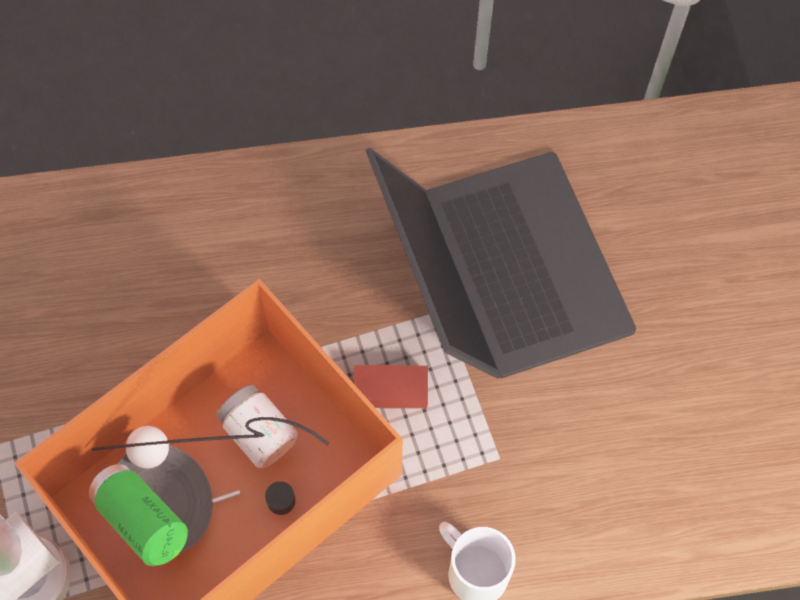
range to the jar at (x=138, y=515)	1.62 m
depth reading for the surface at (x=262, y=522)	1.81 m
distance between the cap at (x=280, y=498) and the jar at (x=138, y=515)	0.23 m
measured depth of the cap at (x=280, y=498)	1.79 m
the ball at (x=148, y=452) distance from viewpoint	1.72 m
the surface at (x=569, y=198) depth value	2.00 m
the ball at (x=148, y=452)–the surface at (x=262, y=522) distance	0.20 m
